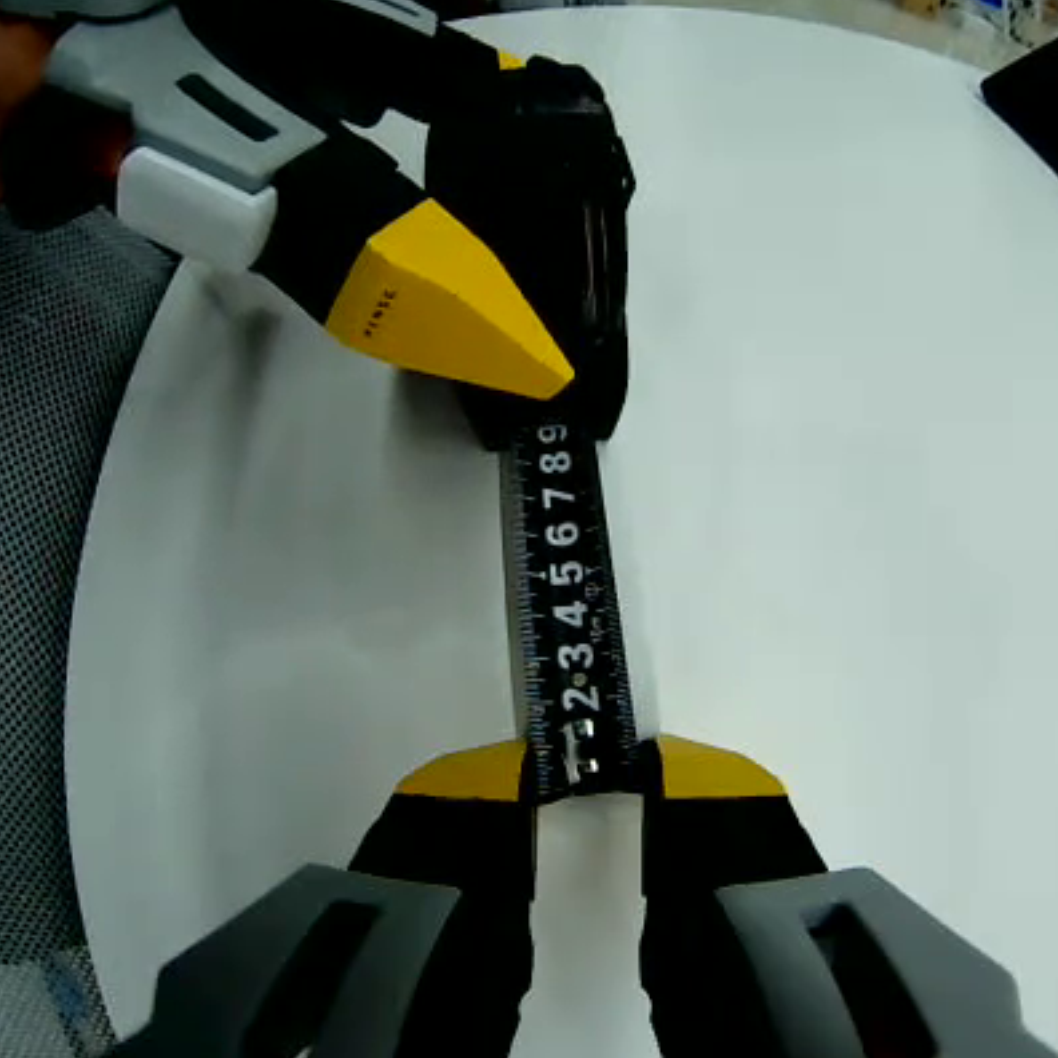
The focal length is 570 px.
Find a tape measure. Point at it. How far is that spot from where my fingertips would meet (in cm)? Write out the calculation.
Where the fingertips would meet: at (609, 717), depth ~ 12.5 cm
Tape measure: at (575, 690), depth ~ 11.1 cm
Forward = object depth - fingertip depth = 11.1 - 12.5 = -1.4 cm
Right of the fingertips ~ -0.7 cm
Down from the fingertips ~ -1.4 cm
Total distance = sqrt(forward**2 + right**2 + down**2) = sqrt((-1.4)**2 + (-0.7)**2 + (-1.4)**2) = 2.1 cm
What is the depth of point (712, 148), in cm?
24.1
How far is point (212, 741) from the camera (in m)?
0.125
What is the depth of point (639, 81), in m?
0.282
